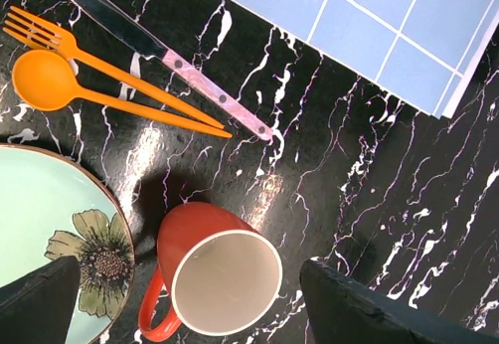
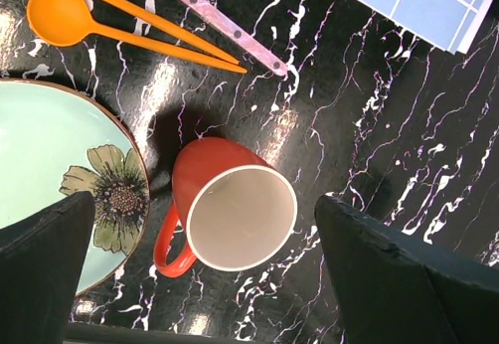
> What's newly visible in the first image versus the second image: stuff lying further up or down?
Up.
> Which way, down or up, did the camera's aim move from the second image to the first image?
Up.
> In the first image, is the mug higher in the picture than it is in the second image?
No.
